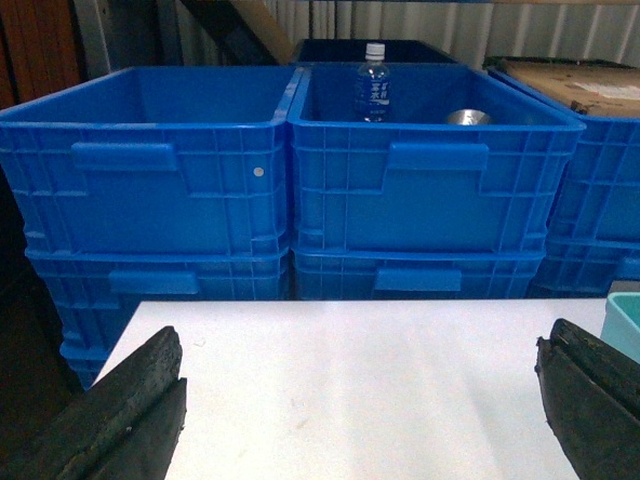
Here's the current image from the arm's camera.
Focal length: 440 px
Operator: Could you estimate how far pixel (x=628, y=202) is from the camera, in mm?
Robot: 524 millimeters
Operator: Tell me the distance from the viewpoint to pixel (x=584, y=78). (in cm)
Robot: 74 centimeters
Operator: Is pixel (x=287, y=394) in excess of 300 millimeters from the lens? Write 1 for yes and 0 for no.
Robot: 1
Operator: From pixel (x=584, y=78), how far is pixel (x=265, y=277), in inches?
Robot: 25 inches
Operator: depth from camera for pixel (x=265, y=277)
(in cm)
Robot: 52 centimeters
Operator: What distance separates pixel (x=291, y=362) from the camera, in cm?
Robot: 44 centimeters
